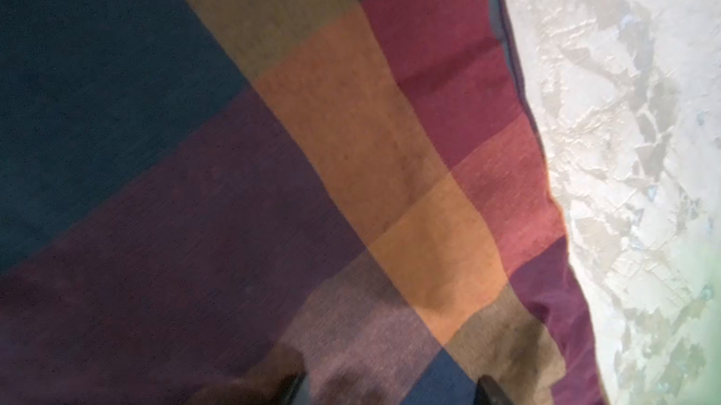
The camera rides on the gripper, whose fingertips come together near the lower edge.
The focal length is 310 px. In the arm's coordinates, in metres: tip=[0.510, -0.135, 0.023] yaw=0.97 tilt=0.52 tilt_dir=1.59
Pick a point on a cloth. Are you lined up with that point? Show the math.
Cloth: at (258, 197)
Where the gripper would land: (374, 373)
Gap right in the image ≈ -0.032 m
Gap up in the image ≈ 0.057 m
Image right, in the arm's axes = (cos(yaw), sin(yaw)) = (cos(0.97), sin(0.97)) = (0.565, 0.825)
Image up, in the arm's axes = (-sin(yaw), cos(yaw)) = (-0.825, 0.565)
Move = gap right × image right + gap up × image up = -0.032 × (0.565, 0.825) + 0.057 × (-0.825, 0.565) = (-0.065, 0.006) m
Goal = tip + move = (0.510, -0.135) + (-0.065, 0.006) = (0.445, -0.129) m
Length of the move = √((-0.065)² + 0.006²) = 0.065 m
Lined up (within 0.02 m)? 0.065 ≥ 0.02, so no
